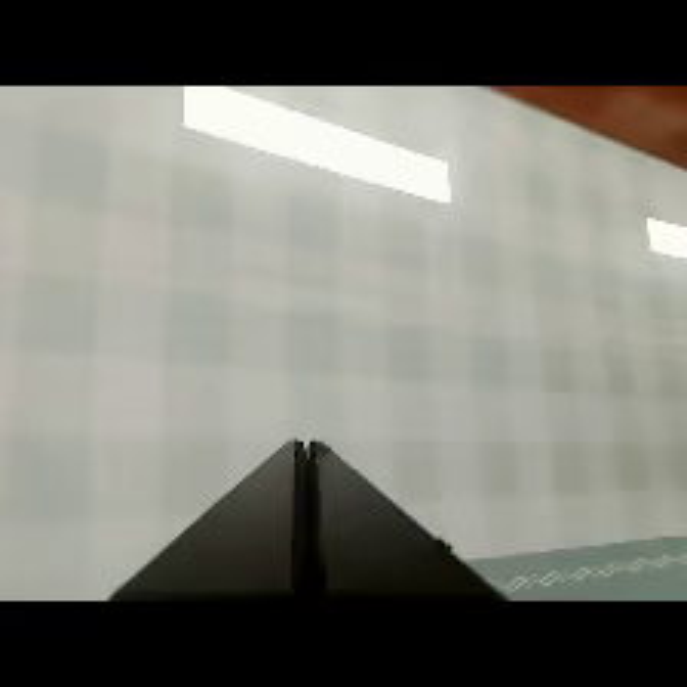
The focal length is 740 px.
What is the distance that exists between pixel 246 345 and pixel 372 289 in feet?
0.371

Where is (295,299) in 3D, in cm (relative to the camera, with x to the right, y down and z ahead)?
(-1.6, -3.7, 47.7)

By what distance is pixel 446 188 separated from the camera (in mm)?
588

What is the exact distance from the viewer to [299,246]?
0.486 meters

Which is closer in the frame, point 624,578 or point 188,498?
point 188,498

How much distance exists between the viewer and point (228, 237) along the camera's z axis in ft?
1.495

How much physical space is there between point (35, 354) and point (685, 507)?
1.821 ft

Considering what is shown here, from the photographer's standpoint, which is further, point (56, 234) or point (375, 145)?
point (375, 145)

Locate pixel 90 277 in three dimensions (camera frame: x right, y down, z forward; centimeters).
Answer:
(-12.6, -4.3, 40.3)

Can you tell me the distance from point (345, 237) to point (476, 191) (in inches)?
6.26

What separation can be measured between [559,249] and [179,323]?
1.234ft

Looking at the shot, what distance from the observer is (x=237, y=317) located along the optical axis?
1.475 feet

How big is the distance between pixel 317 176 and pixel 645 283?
38.2 centimetres

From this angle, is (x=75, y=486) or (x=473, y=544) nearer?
(x=75, y=486)

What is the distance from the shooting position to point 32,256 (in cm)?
38.9

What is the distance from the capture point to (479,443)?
536 mm

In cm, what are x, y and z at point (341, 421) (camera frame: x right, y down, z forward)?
(1.4, 4.3, 47.4)

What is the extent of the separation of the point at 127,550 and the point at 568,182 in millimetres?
523

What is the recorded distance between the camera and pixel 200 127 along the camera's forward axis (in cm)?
45.9

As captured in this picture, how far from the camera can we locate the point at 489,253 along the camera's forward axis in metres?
0.597

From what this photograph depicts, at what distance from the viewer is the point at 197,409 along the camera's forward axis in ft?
1.380
